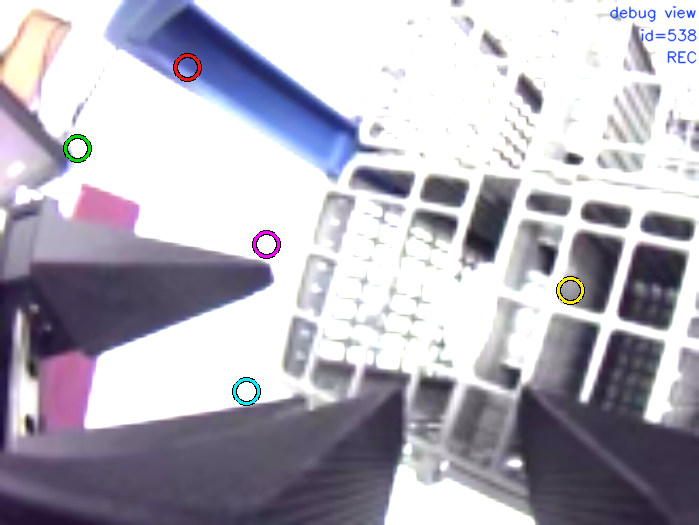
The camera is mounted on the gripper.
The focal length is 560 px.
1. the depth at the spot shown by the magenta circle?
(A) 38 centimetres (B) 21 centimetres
A
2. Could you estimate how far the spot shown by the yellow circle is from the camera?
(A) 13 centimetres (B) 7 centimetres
A
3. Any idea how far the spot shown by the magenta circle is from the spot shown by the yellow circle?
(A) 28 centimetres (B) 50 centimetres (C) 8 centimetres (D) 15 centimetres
A
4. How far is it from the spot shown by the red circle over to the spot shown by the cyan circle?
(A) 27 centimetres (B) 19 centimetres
A
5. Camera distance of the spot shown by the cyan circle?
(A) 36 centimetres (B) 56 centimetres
A
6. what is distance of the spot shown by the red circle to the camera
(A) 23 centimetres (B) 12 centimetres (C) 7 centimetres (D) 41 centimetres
B
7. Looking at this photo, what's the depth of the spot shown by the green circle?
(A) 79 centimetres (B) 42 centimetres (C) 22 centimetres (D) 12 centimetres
A
